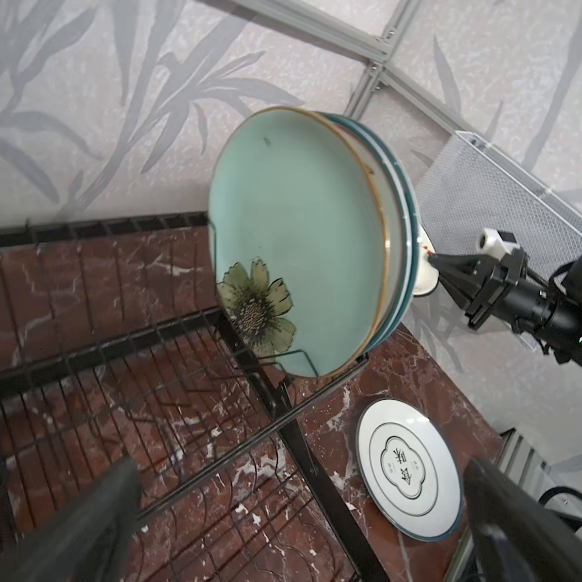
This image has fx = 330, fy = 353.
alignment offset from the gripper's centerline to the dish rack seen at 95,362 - Left: 261 mm / down: 176 mm.
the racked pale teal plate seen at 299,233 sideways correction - Left: 2 mm.
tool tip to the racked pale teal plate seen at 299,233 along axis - 190 mm.
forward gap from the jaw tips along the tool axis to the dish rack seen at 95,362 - 268 mm.
